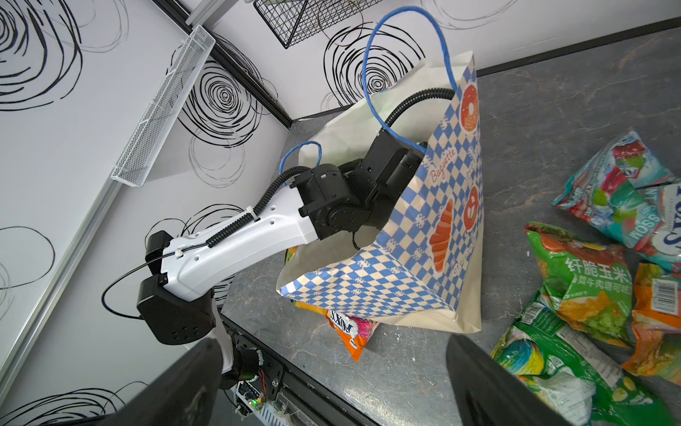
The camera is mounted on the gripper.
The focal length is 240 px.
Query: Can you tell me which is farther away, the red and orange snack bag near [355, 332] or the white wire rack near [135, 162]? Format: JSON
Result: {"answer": "white wire rack"}
